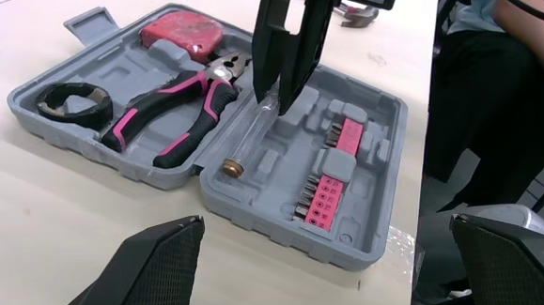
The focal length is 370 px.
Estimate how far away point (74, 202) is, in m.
0.215
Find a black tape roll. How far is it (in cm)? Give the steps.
Position in the image: (92, 118)
Endpoints: (39, 94), (111, 111)
Size in pixels = √((111 − 39)² + (111 − 94)²) = 74 px
Physical size ≈ 4.6 cm
Distance = focal length × physical size / size in pixels = 370 × 4.6 / 74 = 23.0 cm
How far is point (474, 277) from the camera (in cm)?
9.1
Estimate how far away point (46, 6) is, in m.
0.344
